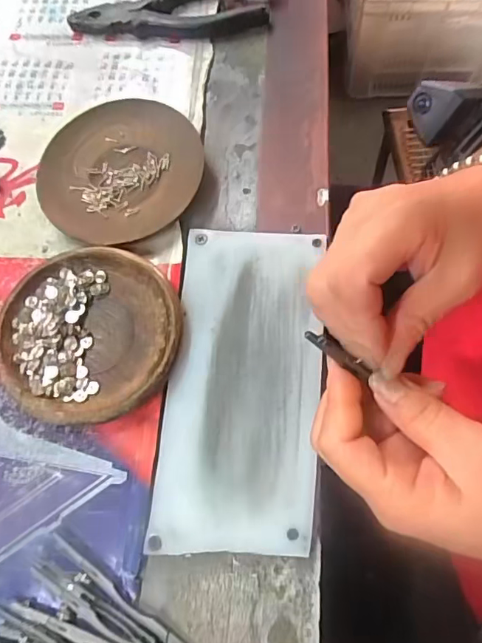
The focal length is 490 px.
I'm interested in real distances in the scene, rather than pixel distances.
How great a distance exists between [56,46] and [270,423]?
14.06 inches

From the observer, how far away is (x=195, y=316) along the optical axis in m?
0.319

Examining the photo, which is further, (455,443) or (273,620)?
(273,620)

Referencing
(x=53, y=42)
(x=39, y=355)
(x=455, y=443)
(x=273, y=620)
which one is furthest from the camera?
(x=53, y=42)

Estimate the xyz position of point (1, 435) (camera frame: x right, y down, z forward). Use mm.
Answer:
(-144, 69, 315)

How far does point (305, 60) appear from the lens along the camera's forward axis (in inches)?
14.93

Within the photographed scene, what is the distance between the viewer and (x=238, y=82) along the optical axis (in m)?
0.386

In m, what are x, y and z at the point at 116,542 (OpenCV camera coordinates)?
(-0.068, 0.125, 0.288)

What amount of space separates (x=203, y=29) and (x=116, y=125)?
11.0 centimetres

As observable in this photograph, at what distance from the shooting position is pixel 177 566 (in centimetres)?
27.9

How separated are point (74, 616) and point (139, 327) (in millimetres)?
162

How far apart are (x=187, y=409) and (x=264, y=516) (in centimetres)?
7.6

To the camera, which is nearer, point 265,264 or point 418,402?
point 418,402

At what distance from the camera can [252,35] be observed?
396 millimetres

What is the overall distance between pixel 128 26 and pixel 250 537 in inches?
15.53

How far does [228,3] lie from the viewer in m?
0.405

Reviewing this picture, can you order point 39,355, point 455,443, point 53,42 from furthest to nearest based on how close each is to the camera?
point 53,42
point 39,355
point 455,443

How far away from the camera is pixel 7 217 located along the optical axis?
1.203ft

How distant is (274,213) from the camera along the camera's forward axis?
13.59 inches

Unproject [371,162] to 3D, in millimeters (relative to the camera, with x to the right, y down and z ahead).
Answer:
(304, -366, 1081)

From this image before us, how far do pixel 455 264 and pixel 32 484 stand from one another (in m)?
0.268

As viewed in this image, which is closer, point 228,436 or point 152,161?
point 228,436

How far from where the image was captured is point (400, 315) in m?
0.215
